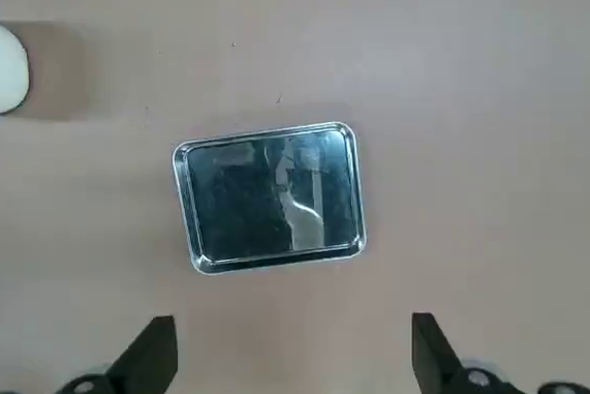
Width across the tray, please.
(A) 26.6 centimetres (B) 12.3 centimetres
(A) 26.6 centimetres
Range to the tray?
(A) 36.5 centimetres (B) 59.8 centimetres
(B) 59.8 centimetres
